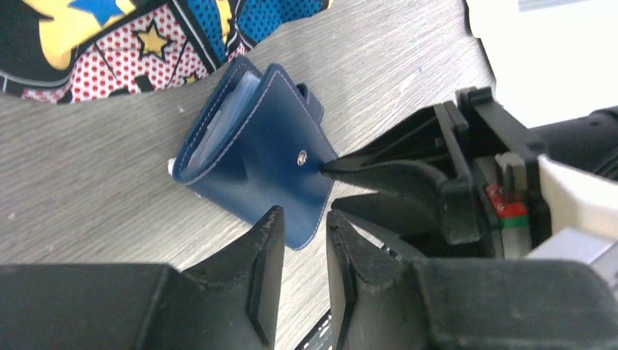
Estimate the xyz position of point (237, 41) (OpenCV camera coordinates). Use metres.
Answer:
(-0.036, -0.069, 0.159)

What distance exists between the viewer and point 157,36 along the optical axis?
12.9 cm

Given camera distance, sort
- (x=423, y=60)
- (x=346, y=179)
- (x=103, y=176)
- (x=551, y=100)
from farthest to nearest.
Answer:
(x=551, y=100)
(x=423, y=60)
(x=346, y=179)
(x=103, y=176)

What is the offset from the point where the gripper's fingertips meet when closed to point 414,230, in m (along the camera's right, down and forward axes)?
(0.056, 0.009, 0.011)

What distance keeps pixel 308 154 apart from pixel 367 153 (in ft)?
0.12

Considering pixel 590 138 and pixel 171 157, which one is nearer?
pixel 590 138

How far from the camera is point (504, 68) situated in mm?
452

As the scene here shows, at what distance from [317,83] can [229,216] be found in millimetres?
106

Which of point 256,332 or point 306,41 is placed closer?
point 256,332

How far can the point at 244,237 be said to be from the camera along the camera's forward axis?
0.342 feet

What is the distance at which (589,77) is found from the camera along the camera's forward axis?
455 mm

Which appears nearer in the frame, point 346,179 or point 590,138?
point 590,138

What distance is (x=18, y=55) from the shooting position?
94 mm

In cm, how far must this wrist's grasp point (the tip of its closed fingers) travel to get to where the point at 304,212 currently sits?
5.4

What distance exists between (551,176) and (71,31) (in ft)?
0.47

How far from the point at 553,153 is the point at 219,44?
14.7 cm

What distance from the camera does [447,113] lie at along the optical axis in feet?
0.51

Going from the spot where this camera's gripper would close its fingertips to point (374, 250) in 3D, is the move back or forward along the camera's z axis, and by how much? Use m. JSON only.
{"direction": "back", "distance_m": 0.058}

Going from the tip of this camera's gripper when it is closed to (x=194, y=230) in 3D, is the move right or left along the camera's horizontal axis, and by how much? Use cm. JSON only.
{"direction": "left", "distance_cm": 6.0}

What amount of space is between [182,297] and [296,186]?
15.1 cm

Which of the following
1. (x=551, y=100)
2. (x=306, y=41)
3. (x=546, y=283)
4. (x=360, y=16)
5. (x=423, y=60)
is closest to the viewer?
(x=546, y=283)

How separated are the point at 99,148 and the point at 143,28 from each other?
0.05 meters

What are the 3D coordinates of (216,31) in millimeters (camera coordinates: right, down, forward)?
(-42, -65, 141)

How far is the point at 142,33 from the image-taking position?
0.13m

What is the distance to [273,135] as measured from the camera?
15.6 centimetres

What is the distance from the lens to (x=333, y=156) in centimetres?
21.2

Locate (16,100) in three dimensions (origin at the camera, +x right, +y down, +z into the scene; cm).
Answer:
(-10.4, -2.7, 11.1)
